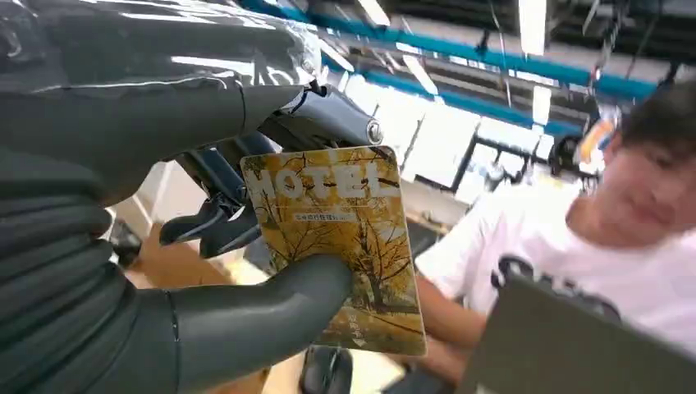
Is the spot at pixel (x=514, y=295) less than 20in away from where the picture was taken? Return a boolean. true
